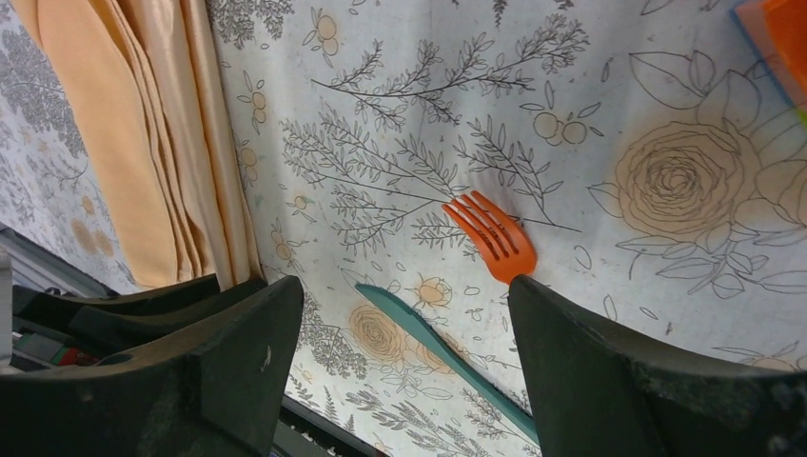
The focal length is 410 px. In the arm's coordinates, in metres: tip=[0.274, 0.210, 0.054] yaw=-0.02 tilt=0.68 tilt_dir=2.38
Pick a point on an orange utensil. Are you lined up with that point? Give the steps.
Orange utensil: at (497, 235)
Spot straight below the gripper: (461, 233)
Offset right in the picture ≈ 0.017 m
Offset up in the picture ≈ 0.004 m
Picture right, in the arm's axes = (cos(yaw), sin(yaw)) = (cos(-0.02), sin(-0.02)) = (1.000, -0.020)
Picture up, in the arm's axes = (-sin(yaw), cos(yaw)) = (0.020, 1.000)
Move = offset right * picture right + offset up * picture up = 0.017 * (1.000, -0.020) + 0.004 * (0.020, 1.000) = (0.017, 0.004) m
New position = tip + move = (0.274, 0.210) + (0.017, 0.004) = (0.291, 0.214) m
Distance to move = sqrt(0.017^2 + 0.004^2) = 0.017 m
Lined up (within 0.02 m)? 0.017 < 0.02, so yes
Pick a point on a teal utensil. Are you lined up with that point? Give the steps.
Teal utensil: at (382, 299)
Spot straight below the gripper: (461, 233)
Offset right in the picture ≈ -0.045 m
Offset up in the picture ≈ -0.050 m
Picture right, in the arm's axes = (cos(yaw), sin(yaw)) = (cos(-0.02), sin(-0.02)) = (1.000, -0.020)
Picture up, in the arm's axes = (-sin(yaw), cos(yaw)) = (0.020, 1.000)
Move = offset right * picture right + offset up * picture up = -0.045 * (1.000, -0.020) + (-0.050) * (0.020, 1.000) = (-0.046, -0.049) m
New position = tip + move = (0.274, 0.210) + (-0.046, -0.049) = (0.228, 0.161) m
Distance to move = sqrt((-0.046)^2 + (-0.049)^2) = 0.067 m
Lined up (within 0.02 m)? 0.067 >= 0.02, so no
